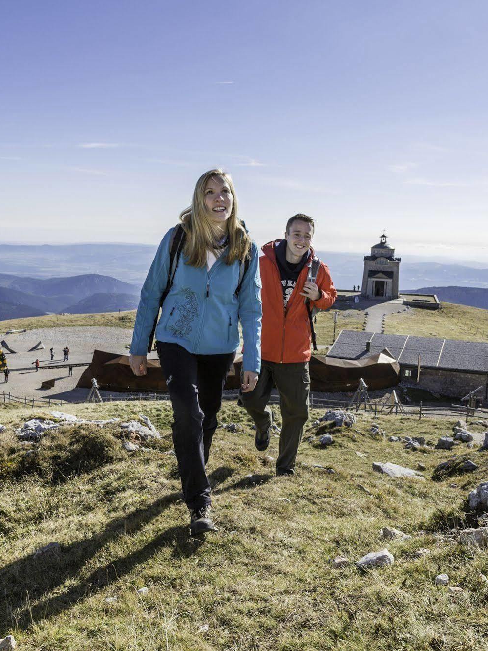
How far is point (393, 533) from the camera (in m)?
4.70
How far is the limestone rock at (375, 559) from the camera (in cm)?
397.5
